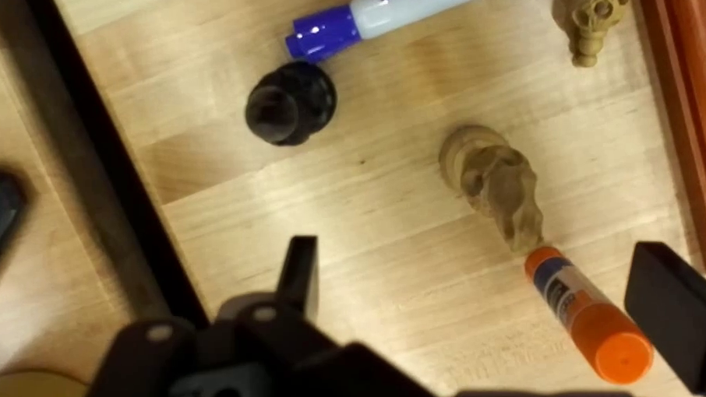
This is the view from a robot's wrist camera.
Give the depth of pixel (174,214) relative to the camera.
It's roughly 26.4 centimeters from the lens.
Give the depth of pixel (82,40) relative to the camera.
It's roughly 24.6 centimeters from the lens.
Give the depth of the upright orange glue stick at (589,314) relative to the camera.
It's roughly 18.5 centimeters from the lens.
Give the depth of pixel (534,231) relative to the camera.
It's roughly 15.6 centimeters from the lens.
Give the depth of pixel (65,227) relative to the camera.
It's roughly 26.7 centimeters from the lens.
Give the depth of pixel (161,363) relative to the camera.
It's roughly 9.8 centimeters from the lens.
